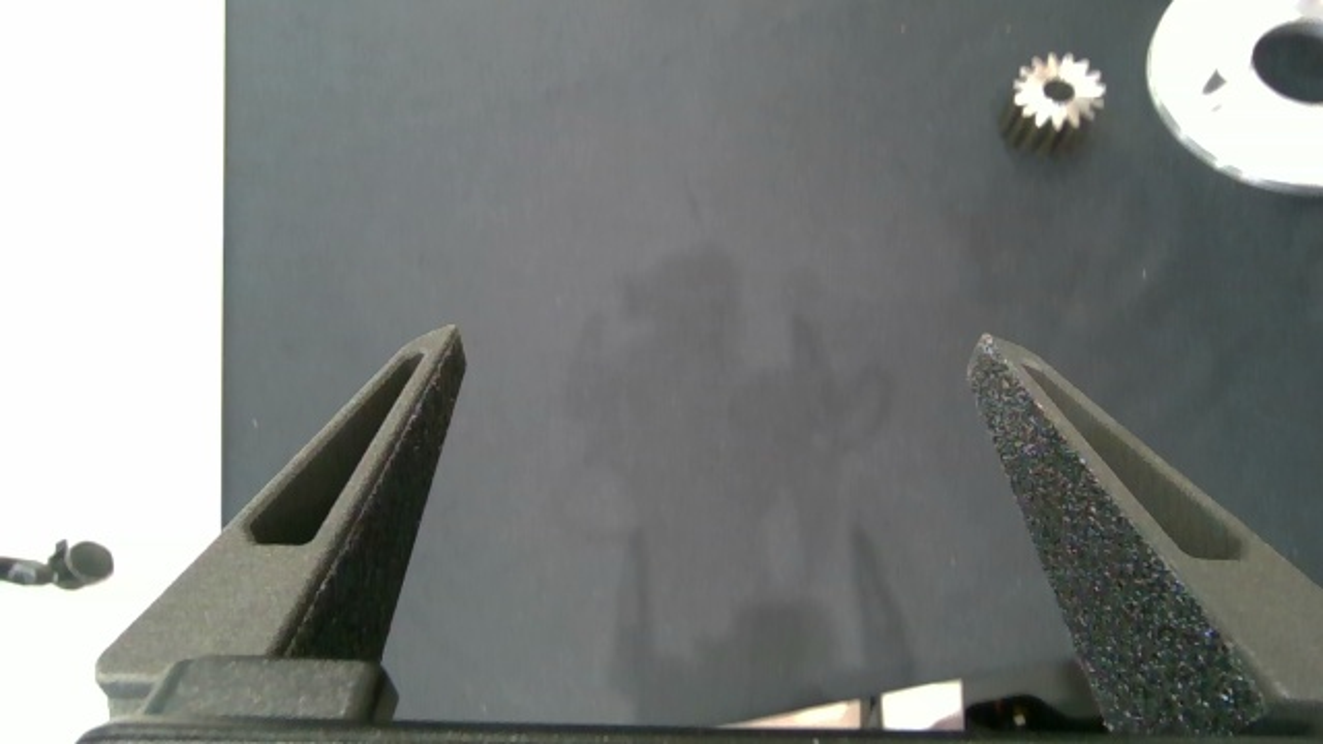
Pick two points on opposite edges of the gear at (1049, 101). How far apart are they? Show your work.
Actual size ~ 3.8 cm
Opposite edges: (1016, 90), (1092, 117)
Size in pixels = sqrt((1092 - 1016)**2 + (117 - 90)**2) = 81 px
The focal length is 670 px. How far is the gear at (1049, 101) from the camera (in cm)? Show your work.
Distance from the camera = focal length * actual size / size in pixels = 670 * 3.8 / 81 = 31.4 cm
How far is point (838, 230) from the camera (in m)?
0.351
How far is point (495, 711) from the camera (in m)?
0.308
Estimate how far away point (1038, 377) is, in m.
0.110
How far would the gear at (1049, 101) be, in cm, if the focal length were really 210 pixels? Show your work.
Distance from the camera = focal length * actual size / size in pixels = 210 * 3.8 / 81 = 9.9 cm
